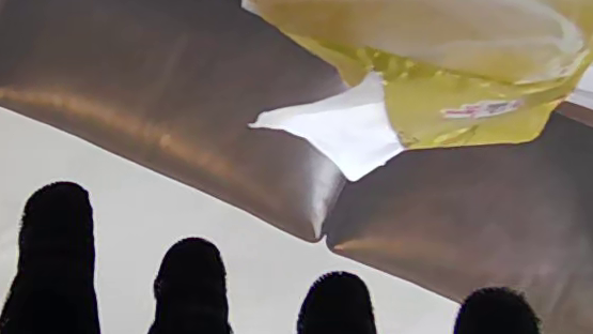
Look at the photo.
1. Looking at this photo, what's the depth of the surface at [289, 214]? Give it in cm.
Roughly 55.9 cm.
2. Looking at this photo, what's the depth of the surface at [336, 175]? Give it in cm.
Roughly 56.0 cm.
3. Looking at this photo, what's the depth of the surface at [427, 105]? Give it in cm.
Roughly 16.4 cm.
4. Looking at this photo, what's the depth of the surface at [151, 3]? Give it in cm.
Roughly 55.8 cm.
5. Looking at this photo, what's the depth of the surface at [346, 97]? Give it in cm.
Roughly 16.3 cm.
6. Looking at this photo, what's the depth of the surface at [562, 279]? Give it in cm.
Roughly 56.9 cm.
